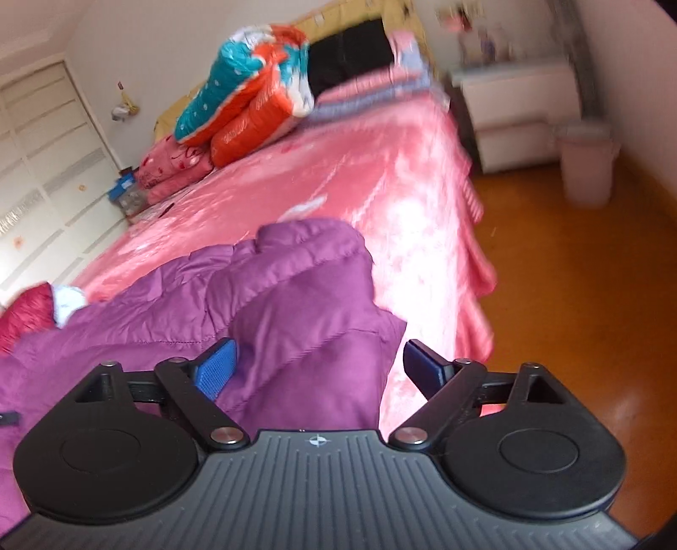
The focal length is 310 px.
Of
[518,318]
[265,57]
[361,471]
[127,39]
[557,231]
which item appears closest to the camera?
[361,471]

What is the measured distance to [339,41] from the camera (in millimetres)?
1047

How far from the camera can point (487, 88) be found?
3.007 ft

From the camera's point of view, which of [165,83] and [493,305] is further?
[165,83]

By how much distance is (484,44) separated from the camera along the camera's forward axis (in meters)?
1.041

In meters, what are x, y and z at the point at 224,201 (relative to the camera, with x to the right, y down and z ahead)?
(-0.284, -0.208, 0.845)

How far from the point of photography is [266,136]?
1.192m

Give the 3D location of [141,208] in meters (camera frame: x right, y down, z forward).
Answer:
(-1.468, -0.537, 2.198)

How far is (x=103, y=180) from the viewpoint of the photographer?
2192 millimetres

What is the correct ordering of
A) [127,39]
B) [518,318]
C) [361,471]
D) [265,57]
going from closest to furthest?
[361,471] < [518,318] < [265,57] < [127,39]

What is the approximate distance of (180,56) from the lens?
5.036 ft

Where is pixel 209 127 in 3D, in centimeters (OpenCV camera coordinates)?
(-50.7, -64.5, 121.9)

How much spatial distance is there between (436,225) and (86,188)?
2805mm

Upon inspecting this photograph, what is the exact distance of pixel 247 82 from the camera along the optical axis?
99.4 cm

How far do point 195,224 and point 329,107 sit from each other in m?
0.718

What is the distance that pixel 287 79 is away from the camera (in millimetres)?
1074

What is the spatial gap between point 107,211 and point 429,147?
2.654 meters

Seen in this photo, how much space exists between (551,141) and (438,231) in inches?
43.47

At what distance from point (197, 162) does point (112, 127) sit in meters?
1.506

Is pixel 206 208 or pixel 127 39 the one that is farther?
pixel 127 39

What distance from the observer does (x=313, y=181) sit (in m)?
0.655

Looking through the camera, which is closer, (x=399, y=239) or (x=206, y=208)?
(x=399, y=239)

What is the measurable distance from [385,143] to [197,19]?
169.0cm
